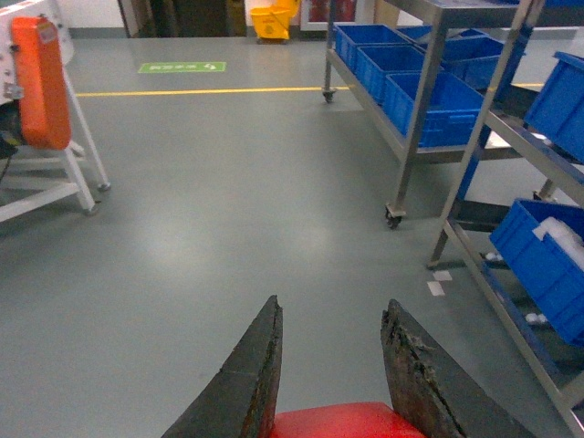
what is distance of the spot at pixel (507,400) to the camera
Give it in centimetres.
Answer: 109 cm
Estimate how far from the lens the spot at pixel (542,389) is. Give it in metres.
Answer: 1.12 m
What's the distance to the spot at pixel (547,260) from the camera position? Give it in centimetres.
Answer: 101 cm
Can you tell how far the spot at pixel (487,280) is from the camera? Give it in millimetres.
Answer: 1097 mm
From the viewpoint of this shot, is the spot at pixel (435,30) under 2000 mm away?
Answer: Yep
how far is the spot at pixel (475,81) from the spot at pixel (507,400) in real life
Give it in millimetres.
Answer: 1576 mm
